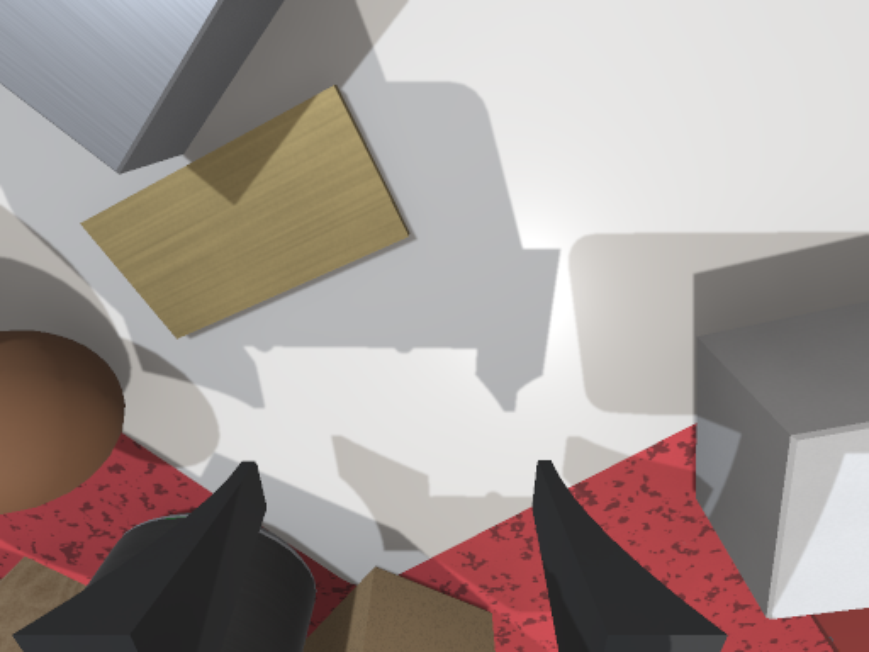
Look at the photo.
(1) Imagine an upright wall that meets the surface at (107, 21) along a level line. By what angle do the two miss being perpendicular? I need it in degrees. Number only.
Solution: 0
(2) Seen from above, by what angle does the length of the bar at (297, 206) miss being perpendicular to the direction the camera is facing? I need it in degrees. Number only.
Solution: 25
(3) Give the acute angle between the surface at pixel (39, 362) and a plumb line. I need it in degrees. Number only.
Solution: 1
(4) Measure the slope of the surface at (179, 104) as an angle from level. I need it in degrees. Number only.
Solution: 90
